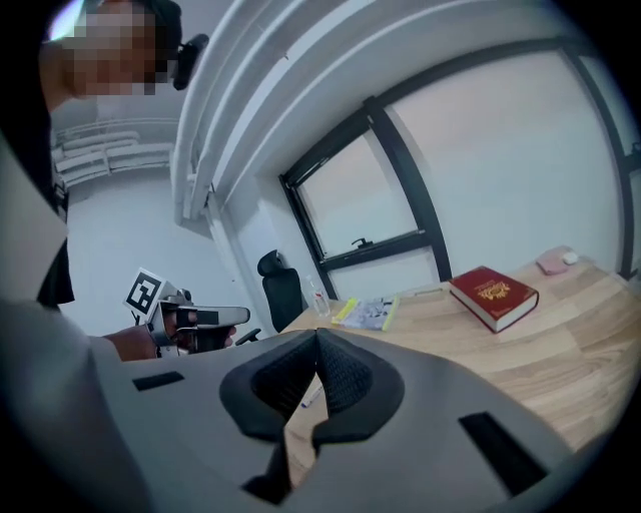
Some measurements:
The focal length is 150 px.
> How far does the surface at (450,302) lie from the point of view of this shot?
About 42.9 centimeters.
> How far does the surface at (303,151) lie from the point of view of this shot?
About 107.6 centimeters.
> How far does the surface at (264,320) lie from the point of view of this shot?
About 145.4 centimeters.
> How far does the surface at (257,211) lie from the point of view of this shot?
About 121.2 centimeters.
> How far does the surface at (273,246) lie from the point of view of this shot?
About 120.0 centimeters.
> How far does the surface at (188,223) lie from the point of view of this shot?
About 143.9 centimeters.
